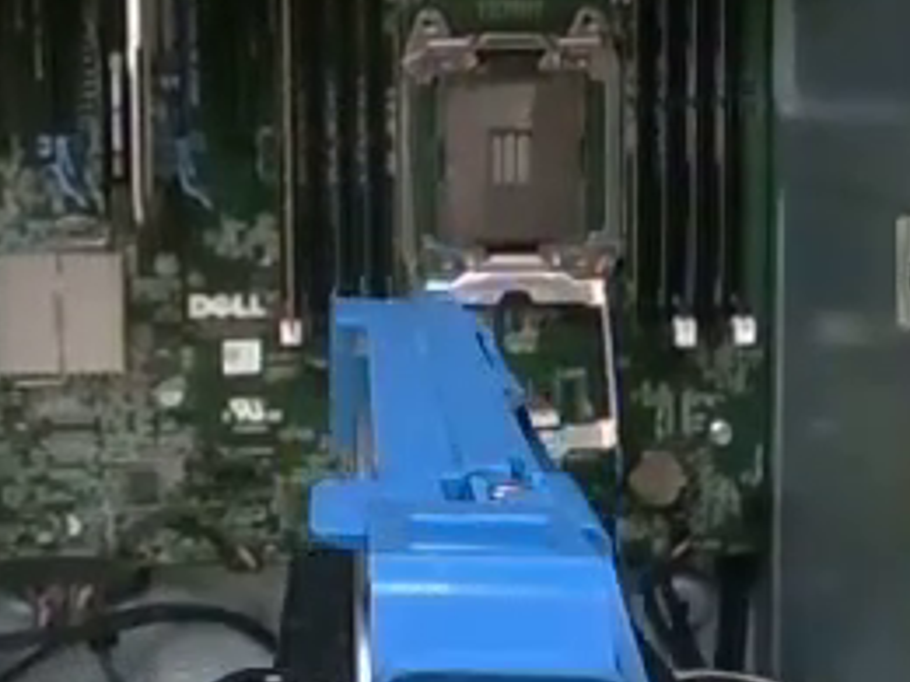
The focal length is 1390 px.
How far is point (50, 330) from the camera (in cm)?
48.7
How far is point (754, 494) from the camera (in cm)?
50.5
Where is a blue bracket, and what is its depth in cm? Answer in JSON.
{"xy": [502, 645], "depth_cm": 10.9}
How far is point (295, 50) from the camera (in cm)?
48.4
